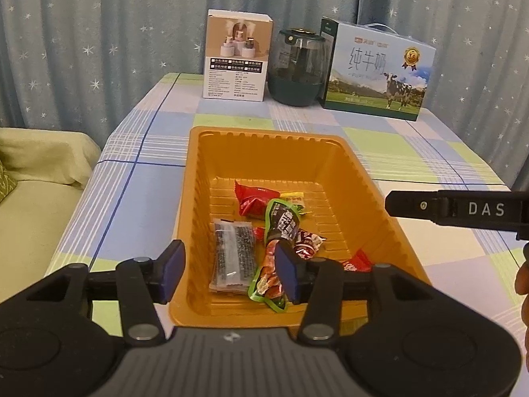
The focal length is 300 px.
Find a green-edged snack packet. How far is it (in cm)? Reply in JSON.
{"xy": [282, 216], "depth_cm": 30.4}
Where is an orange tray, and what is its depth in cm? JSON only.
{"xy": [344, 203], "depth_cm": 35.7}
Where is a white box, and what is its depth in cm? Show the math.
Pixel: (237, 38)
Opposite edges: (205, 53), (268, 57)
Size in pixels = sqrt((268 - 205)^2 + (57 - 53)^2) = 63 px
Real size ≈ 13.2 cm
Distance = focal length * real size / size in pixels = 300 * 13.2 / 63 = 62.9 cm
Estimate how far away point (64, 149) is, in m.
0.81
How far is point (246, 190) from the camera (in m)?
0.35
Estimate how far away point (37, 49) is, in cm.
78.9
